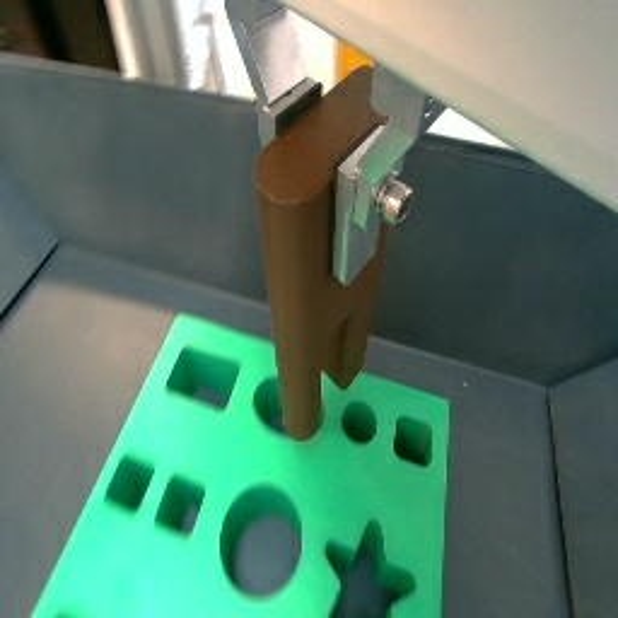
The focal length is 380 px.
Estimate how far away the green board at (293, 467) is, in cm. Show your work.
Physical size ≈ 23.5 cm
Edge pixels: (105, 467), (445, 467)
Size in the image = 445 − 105 = 340 px
Distance from the camera = focal length × physical size / size in the image = 380 × 23.5 / 340 = 26.3 cm
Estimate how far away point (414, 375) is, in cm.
35.0
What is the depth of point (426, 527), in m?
0.240
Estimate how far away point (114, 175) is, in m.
0.360
